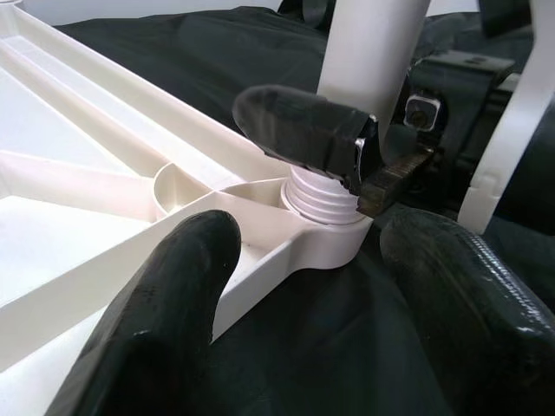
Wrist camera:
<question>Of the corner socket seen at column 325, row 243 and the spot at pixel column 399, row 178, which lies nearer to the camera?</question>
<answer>The spot at pixel column 399, row 178</answer>
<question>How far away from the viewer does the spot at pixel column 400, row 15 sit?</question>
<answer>12.3 cm</answer>
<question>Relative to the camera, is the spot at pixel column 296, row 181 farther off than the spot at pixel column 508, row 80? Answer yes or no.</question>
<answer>Yes</answer>
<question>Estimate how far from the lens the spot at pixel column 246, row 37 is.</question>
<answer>45.7 cm</answer>
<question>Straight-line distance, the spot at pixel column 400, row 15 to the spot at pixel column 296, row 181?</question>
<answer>7.6 cm</answer>
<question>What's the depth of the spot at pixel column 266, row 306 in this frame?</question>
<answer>16.7 cm</answer>
